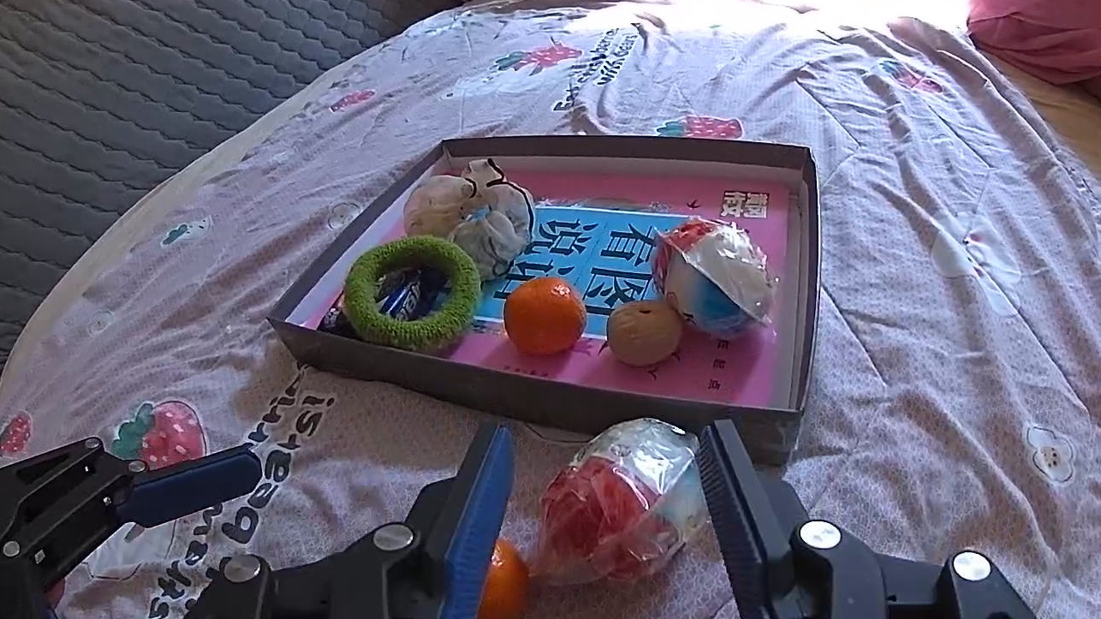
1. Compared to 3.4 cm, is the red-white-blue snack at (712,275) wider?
yes
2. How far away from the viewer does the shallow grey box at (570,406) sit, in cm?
21.7 cm, roughly.
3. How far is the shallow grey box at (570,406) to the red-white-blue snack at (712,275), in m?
It comes to 0.082 m.
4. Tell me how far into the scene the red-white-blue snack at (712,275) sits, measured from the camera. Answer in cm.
About 22.5 cm from the camera.
